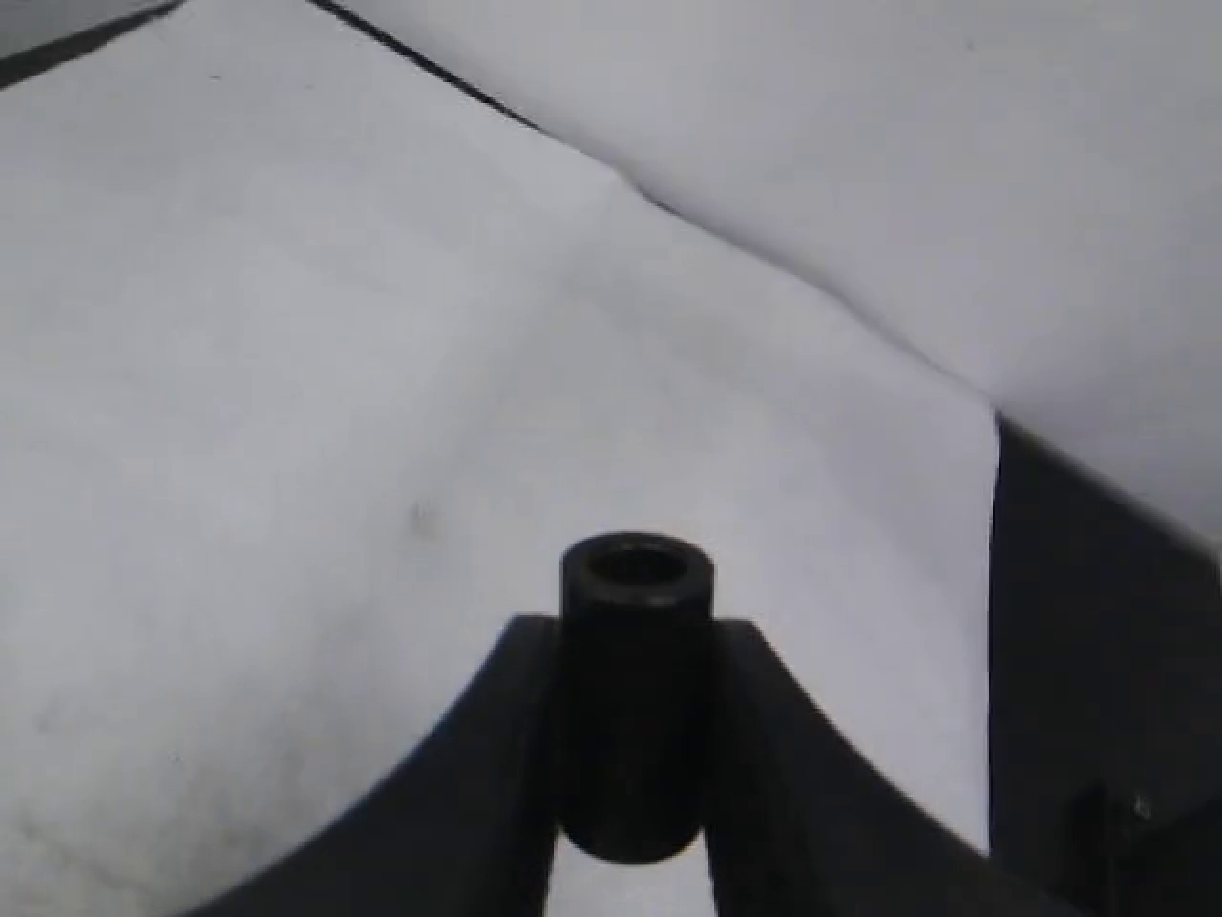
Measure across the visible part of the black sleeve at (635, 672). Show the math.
Physical span ≈ 3.6 cm
Edge pixels: (624, 862), (644, 534)
Apparent span = √((644 - 624)² + (862 - 534)²) = 329 px
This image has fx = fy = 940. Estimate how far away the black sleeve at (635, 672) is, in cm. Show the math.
Distance from the camera = focal length · physical span / apparent span = 940 · 3.6 / 329 = 10.3 cm
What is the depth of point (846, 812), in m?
0.074
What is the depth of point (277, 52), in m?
0.604
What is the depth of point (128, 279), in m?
0.436
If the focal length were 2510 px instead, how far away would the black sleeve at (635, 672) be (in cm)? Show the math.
Distance from the camera = focal length · physical span / apparent span = 2510 · 3.6 / 329 = 27.5 cm
